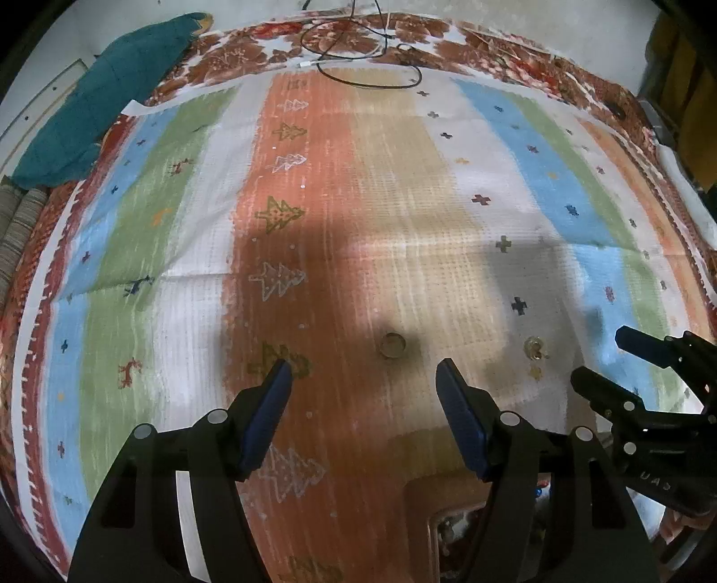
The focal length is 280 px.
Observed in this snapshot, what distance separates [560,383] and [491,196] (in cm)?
18.9

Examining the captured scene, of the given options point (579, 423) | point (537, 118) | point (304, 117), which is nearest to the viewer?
point (579, 423)

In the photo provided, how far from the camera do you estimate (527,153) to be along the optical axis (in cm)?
29.2

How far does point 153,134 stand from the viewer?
0.293 metres

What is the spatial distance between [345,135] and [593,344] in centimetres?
33.6

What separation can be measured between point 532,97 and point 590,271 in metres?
0.476

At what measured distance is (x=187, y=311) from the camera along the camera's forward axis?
0.594 feet

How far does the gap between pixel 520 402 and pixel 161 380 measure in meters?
0.270

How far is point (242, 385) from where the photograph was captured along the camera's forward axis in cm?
16.3

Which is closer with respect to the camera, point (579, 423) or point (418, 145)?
point (579, 423)

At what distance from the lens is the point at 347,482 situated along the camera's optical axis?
0.142 metres

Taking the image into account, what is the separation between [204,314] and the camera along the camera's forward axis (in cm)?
18.1

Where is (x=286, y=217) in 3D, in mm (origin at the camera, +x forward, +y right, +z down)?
(222, -65, -67)

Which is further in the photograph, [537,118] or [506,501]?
[537,118]

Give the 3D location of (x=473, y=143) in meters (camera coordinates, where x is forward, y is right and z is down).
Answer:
(0.285, 0.138, -0.190)

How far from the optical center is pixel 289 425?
15.5 cm

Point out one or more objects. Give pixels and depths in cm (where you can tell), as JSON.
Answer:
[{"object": "striped cloth", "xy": [313, 202], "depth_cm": 23.1}, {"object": "teal pillow", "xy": [98, 103]}, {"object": "black cable", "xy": [371, 86]}, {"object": "gold band ring", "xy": [393, 345]}, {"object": "red floral sheet", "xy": [358, 40]}]

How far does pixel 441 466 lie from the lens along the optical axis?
0.504 ft
